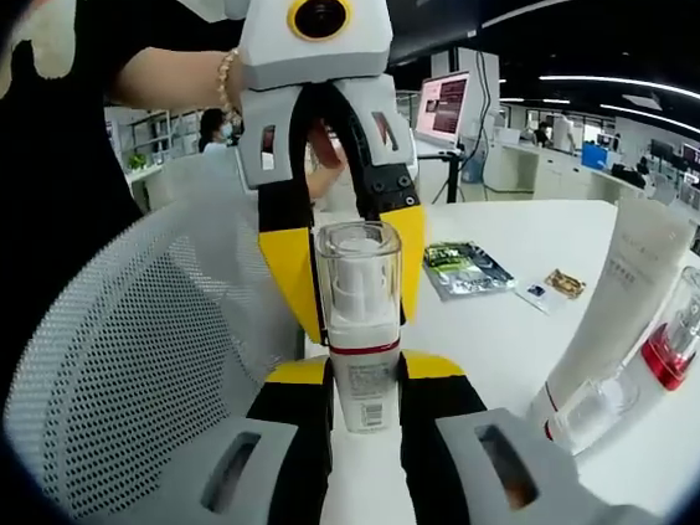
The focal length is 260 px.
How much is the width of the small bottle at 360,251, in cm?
In reality, the small bottle at 360,251 is 2.6 cm wide.
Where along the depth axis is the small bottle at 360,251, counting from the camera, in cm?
Relative to the camera, the small bottle at 360,251 sits at a depth of 8.5 cm.
